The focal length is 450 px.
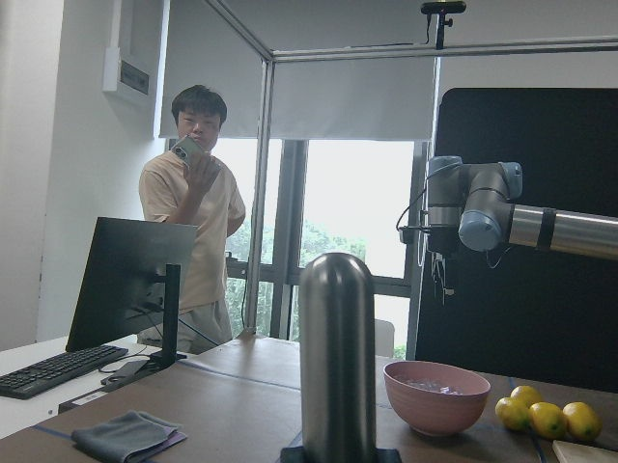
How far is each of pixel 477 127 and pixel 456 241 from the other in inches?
58.57

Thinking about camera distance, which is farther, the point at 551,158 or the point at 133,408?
the point at 551,158

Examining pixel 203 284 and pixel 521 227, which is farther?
pixel 203 284

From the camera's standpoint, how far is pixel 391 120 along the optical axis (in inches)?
99.00

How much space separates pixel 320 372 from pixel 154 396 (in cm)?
86.5

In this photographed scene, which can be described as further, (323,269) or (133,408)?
(133,408)

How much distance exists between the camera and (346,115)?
2.578m

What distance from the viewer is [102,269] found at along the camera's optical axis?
1049 mm

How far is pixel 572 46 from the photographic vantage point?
3.905ft

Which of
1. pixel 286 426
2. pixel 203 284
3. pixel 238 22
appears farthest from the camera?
pixel 203 284

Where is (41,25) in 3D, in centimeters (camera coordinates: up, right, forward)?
(102.8, -131.9, 219.3)

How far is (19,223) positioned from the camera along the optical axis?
2.180 meters

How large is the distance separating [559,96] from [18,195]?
8.760 ft

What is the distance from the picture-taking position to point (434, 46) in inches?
51.43

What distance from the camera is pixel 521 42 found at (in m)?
1.229

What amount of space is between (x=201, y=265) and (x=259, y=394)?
0.909 m

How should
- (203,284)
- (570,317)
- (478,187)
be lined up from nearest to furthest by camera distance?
(478,187) → (203,284) → (570,317)

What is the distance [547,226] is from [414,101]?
1.834 metres

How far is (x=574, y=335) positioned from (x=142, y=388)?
186.7 cm

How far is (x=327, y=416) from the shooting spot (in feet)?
0.430

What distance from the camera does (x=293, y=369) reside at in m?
1.137

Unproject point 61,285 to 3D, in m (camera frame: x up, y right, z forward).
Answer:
(-0.255, -1.245, 2.250)

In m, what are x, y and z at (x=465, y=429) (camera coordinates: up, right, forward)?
(-0.346, 0.277, 0.794)
